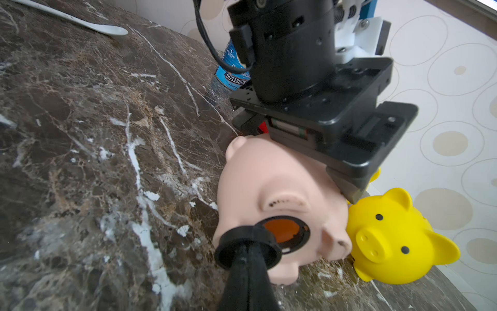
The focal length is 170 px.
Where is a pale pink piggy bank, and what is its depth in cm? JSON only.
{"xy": [278, 190], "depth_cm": 10.1}
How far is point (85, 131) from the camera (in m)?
0.154
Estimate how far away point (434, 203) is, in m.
0.458
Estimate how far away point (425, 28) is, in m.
0.428
